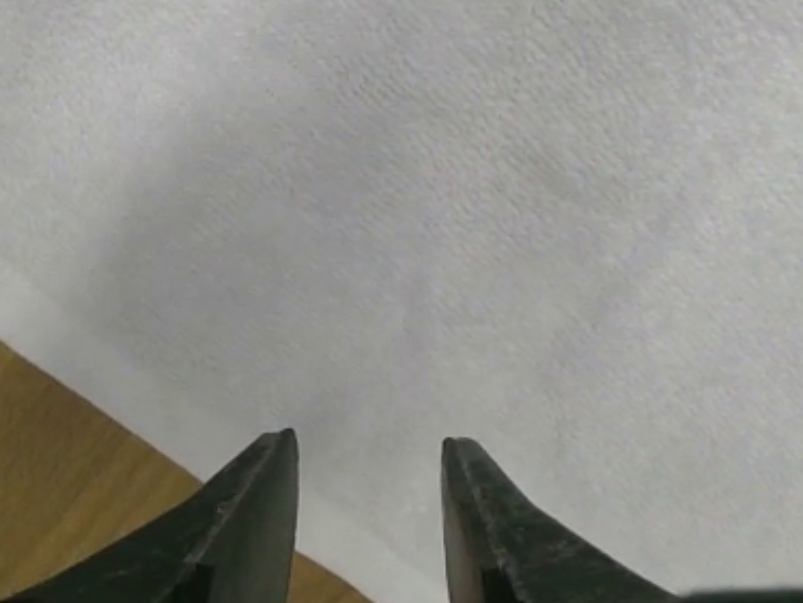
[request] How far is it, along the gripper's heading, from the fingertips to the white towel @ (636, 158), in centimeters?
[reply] 5.4
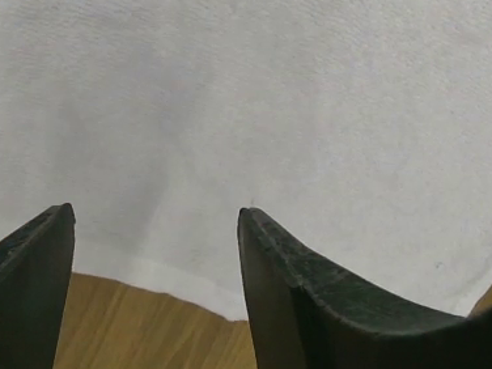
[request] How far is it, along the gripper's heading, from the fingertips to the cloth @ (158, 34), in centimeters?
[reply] 6.6
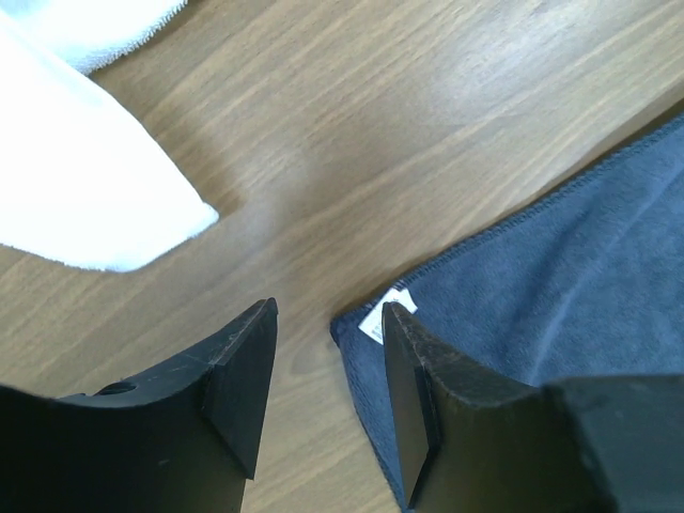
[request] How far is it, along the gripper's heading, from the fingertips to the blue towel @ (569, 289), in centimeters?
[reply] 3.4
